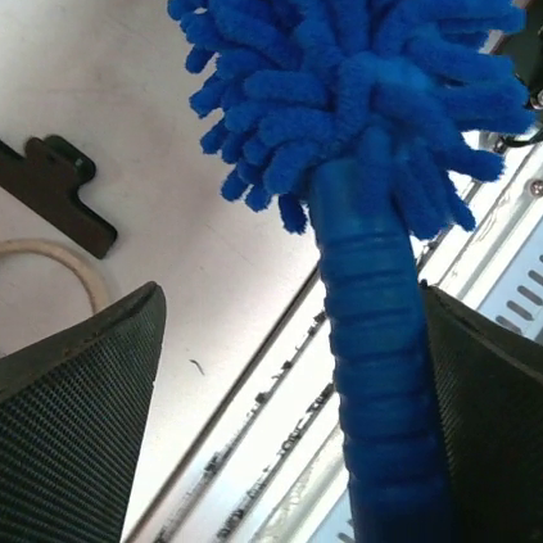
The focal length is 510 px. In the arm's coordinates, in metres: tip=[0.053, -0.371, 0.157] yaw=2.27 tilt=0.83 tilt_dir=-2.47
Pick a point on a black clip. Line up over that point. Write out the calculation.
Black clip: pixel (44, 180)
Going straight down, the gripper lands at: (284, 252)
Gap right in the image ≈ -0.134 m
Gap up in the image ≈ 0.042 m
Image right, in the arm's axes = (cos(yaw), sin(yaw)) = (cos(2.27), sin(2.27)) = (-0.644, 0.765)
Image up, in the arm's axes = (-sin(yaw), cos(yaw)) = (-0.765, -0.644)
Move = gap right * image right + gap up * image up = -0.134 * (-0.644, 0.765) + 0.042 * (-0.765, -0.644) = (0.054, -0.130) m
Target = tip + move = (0.053, -0.371) + (0.054, -0.130) = (0.107, -0.501) m
Length of the move = sqrt(0.054^2 + (-0.130)^2) = 0.141 m
Already lined up (within 0.02 m)? 0.141 >= 0.02, so no
